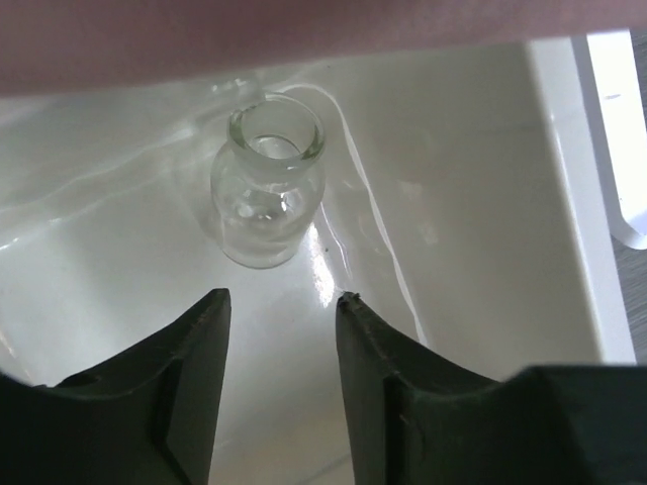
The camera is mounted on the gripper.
quick check: pixel (258, 336) or pixel (569, 151) closer to cam?

pixel (569, 151)

distance from pixel (421, 437) to pixel (533, 173)?

approximately 0.088 meters

What's the camera depth reading for pixel (476, 65)?

approximately 0.122 meters

